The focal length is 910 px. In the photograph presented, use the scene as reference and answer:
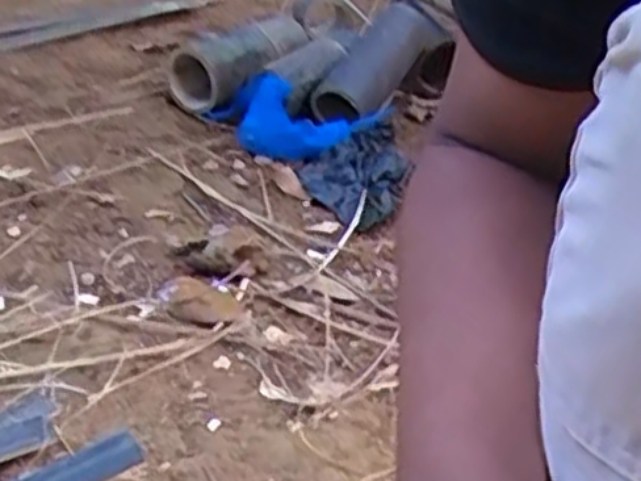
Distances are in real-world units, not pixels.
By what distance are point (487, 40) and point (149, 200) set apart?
29.71 inches

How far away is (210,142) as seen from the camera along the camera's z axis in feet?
3.969

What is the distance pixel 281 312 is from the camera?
85.4cm

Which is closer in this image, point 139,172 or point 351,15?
point 139,172

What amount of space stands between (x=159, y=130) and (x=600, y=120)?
1.060 metres

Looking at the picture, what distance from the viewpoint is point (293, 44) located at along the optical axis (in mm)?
1387

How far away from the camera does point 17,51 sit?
1.399m

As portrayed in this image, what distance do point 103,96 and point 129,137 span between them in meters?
0.128

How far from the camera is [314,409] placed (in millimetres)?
741

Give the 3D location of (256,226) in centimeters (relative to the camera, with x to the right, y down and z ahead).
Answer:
(-7.2, -1.6, 103.3)

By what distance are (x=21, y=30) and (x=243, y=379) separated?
3.147 feet

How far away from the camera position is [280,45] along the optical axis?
4.497 feet

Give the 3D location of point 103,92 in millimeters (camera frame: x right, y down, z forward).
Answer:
(-309, -210, 1303)

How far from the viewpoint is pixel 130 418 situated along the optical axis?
72.8 centimetres

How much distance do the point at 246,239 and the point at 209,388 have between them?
238mm

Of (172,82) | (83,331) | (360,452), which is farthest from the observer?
(172,82)

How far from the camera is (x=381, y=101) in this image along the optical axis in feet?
4.345

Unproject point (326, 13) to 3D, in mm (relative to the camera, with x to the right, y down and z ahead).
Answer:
(11, -409, 1642)

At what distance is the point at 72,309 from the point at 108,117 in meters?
0.497

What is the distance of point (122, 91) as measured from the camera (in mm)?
1320

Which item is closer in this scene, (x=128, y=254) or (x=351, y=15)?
(x=128, y=254)

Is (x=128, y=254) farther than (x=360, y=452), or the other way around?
(x=128, y=254)

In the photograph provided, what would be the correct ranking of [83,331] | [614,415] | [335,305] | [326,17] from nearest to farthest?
[614,415] → [83,331] → [335,305] → [326,17]
